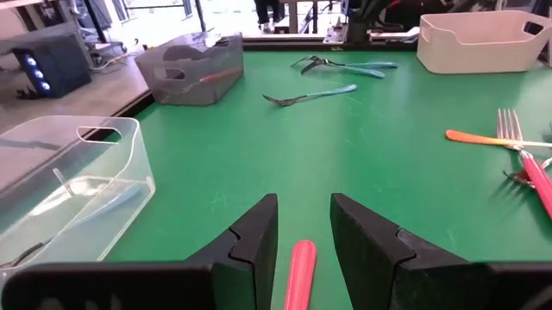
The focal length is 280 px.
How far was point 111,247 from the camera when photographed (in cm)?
25.9

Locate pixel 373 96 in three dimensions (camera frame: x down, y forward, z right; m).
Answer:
(-0.103, 0.473, 0.161)

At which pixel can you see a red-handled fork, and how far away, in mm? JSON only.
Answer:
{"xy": [298, 275], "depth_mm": 216}

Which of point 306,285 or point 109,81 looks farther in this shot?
point 109,81

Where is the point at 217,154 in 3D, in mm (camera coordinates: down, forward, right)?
(-4, 372, -81)

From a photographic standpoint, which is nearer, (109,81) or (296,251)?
(296,251)

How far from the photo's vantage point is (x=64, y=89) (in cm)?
277.0

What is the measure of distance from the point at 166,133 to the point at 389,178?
1.050 ft

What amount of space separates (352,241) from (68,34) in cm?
364.6

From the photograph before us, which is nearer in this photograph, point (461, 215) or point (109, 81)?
point (461, 215)

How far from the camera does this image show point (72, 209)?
11.92 inches

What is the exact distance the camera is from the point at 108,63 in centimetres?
340.8

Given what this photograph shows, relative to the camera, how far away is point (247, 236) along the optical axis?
0.070 metres

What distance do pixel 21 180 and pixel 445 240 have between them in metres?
0.444

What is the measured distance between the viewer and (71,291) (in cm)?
3.6

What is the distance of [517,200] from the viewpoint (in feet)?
0.885

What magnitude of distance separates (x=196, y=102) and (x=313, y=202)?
30.6cm

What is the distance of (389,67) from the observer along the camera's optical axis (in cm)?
57.7
